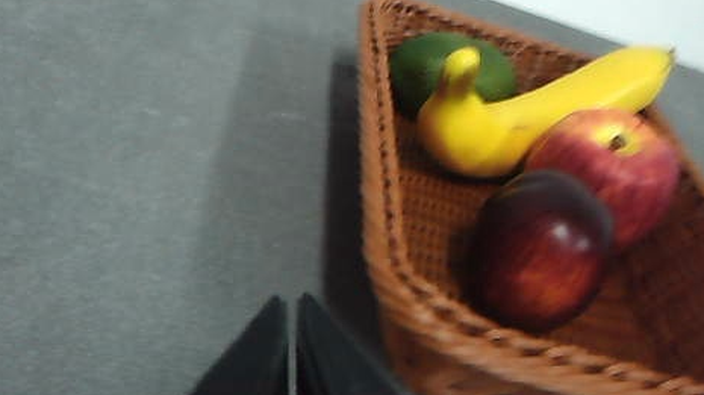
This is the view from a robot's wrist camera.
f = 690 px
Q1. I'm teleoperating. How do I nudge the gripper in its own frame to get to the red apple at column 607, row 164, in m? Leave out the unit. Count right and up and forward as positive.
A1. (0.147, -0.049, 0.197)

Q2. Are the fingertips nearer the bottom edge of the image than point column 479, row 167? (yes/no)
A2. yes

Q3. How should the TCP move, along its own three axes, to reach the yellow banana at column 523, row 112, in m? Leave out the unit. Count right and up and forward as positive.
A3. (0.124, -0.041, 0.254)

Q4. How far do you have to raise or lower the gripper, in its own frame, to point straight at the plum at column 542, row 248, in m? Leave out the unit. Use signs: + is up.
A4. -0.061

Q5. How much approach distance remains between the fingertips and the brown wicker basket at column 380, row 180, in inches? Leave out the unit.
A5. 5.6

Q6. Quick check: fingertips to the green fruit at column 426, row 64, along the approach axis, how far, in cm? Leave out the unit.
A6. 28.9

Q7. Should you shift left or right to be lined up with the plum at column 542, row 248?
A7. right

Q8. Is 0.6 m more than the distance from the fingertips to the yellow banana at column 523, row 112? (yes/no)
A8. yes

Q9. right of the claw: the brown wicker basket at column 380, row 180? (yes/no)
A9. yes

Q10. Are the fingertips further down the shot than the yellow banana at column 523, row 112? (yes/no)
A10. yes

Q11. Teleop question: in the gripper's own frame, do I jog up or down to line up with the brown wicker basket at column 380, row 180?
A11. down

